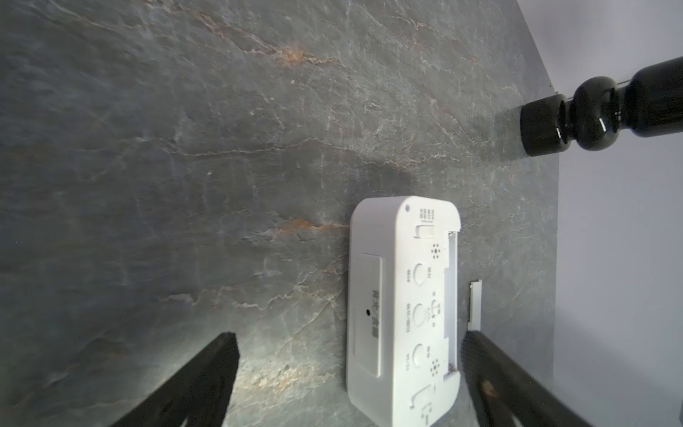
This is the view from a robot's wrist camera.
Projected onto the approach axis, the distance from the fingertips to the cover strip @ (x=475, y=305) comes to 14.6 centimeters.
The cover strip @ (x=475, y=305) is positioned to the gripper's right.
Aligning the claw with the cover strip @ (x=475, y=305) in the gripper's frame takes 15.8 centimeters to the right and 13.7 centimeters down.
